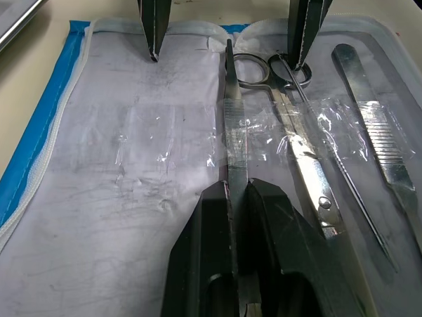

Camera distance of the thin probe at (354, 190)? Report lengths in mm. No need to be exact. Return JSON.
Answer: {"answer_mm": 104}
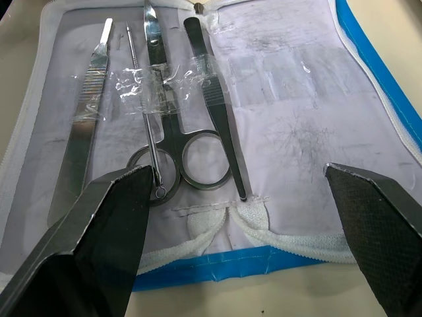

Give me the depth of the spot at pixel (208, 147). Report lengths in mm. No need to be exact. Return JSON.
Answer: {"answer_mm": 115}
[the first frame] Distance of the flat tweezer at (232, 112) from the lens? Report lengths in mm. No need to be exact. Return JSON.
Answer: {"answer_mm": 122}
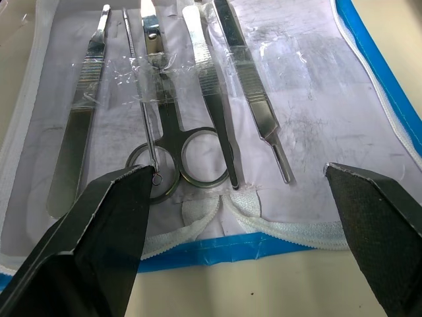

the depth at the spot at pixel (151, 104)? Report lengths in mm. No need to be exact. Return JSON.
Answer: {"answer_mm": 120}
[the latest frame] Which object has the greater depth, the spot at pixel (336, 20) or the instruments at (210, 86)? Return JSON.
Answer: {"answer": "spot at pixel (336, 20)"}
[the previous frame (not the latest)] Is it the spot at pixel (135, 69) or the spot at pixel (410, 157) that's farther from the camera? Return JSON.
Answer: {"answer": "spot at pixel (135, 69)"}
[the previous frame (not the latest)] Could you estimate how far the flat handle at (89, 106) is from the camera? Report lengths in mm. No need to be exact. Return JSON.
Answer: {"answer_mm": 119}
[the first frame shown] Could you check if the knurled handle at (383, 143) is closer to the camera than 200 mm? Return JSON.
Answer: {"answer": true}
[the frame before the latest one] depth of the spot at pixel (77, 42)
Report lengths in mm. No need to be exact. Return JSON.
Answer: {"answer_mm": 139}
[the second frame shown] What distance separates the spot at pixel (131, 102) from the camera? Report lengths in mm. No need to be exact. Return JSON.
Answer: {"answer_mm": 119}
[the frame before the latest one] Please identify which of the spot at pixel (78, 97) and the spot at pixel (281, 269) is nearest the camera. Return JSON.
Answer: {"answer": "spot at pixel (281, 269)"}
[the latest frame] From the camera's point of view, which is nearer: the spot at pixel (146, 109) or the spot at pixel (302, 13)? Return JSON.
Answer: {"answer": "spot at pixel (146, 109)"}
